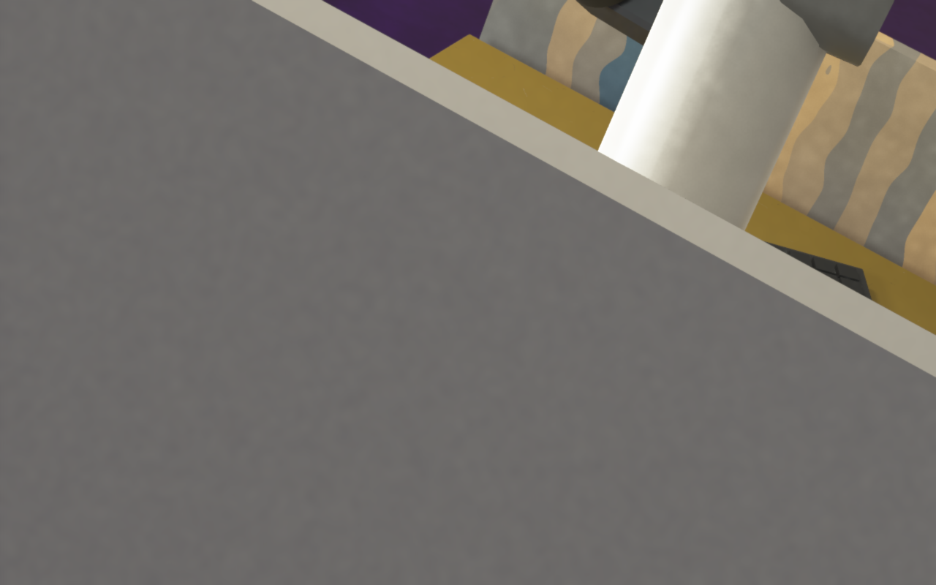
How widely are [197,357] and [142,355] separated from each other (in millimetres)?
21

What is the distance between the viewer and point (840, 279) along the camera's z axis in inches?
58.46

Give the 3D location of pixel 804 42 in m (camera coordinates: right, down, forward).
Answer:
(0.117, -0.087, 0.697)

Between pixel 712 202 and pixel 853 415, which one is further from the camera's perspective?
pixel 712 202

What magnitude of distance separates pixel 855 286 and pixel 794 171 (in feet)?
0.622

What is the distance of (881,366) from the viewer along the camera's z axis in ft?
1.680

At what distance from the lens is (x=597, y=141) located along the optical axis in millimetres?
1578

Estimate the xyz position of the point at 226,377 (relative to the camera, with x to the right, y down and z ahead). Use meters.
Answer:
(-0.074, 0.026, 0.613)

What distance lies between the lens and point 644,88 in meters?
0.711

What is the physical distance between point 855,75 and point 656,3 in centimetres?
70.5

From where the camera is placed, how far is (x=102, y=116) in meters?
0.596

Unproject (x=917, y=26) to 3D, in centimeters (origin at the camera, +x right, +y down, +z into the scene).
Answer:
(87.1, -51.5, 388.7)

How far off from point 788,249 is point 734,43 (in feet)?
2.709

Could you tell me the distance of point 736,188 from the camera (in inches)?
27.95

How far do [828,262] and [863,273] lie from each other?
3.1 centimetres

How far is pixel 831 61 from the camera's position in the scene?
1.596 metres

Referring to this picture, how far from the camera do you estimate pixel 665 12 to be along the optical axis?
71.1 centimetres

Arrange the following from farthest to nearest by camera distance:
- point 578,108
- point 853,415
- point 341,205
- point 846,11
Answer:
point 578,108, point 846,11, point 341,205, point 853,415

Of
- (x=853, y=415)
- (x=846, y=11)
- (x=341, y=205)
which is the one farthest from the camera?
(x=846, y=11)

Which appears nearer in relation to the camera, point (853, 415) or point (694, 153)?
point (853, 415)

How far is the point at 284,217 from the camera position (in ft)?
1.901

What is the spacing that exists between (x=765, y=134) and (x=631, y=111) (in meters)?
0.048

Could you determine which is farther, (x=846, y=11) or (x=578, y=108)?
(x=578, y=108)
